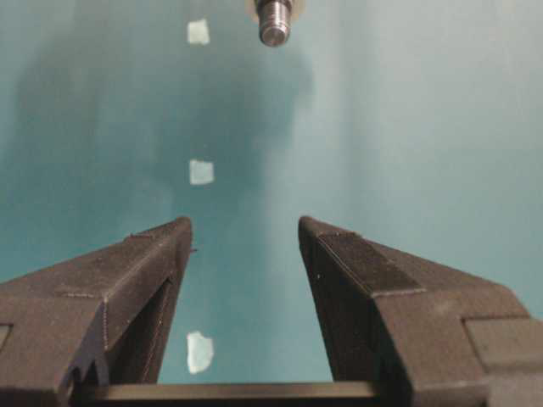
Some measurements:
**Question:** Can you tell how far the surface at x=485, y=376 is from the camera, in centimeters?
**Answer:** around 6.5 centimeters

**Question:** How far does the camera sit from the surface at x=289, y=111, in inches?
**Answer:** around 10.2 inches

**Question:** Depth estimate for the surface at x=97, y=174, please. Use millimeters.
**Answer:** around 243 millimeters

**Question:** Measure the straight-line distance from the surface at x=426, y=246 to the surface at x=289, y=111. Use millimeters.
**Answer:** around 89 millimeters

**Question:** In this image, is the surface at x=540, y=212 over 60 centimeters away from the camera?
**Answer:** nope

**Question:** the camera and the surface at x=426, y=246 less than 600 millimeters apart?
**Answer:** yep

